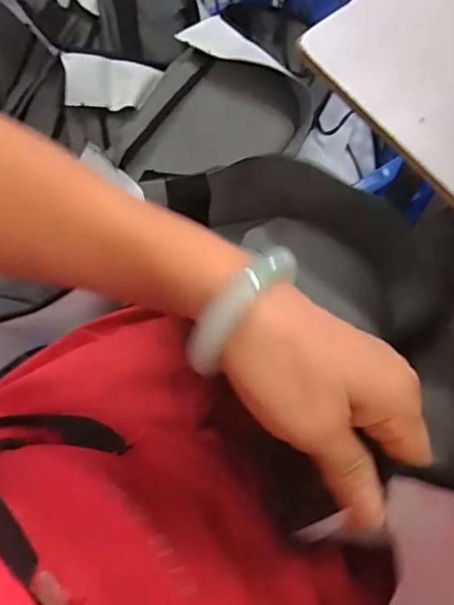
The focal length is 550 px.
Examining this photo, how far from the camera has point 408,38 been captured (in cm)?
40.2

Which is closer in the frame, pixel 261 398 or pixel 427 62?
pixel 261 398

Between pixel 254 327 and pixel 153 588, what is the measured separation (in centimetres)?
15.4

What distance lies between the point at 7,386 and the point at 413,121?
37.6cm

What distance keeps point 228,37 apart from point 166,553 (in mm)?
807

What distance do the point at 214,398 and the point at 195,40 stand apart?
650 mm

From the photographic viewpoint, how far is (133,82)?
925 mm

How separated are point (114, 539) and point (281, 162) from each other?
359 millimetres

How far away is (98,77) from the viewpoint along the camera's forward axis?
0.911 meters

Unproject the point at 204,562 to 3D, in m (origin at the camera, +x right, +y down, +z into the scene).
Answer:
(-0.010, 0.149, 0.316)

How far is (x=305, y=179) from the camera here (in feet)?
1.728

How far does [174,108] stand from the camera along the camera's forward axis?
90.0 centimetres

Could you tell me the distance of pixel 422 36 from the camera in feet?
1.322

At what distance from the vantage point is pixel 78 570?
0.273 metres

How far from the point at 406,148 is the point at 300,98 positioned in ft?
1.472

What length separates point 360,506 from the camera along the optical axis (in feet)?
0.775

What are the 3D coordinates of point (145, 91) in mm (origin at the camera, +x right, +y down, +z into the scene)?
(-124, -341, 922)

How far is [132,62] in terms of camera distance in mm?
922

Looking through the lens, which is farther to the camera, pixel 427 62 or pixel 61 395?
pixel 61 395

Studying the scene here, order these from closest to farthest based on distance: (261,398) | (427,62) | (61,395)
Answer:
(261,398), (427,62), (61,395)

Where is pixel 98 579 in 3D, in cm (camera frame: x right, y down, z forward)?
(-6.1, 13.5, 27.4)

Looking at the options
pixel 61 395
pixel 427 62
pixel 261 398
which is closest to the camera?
pixel 261 398
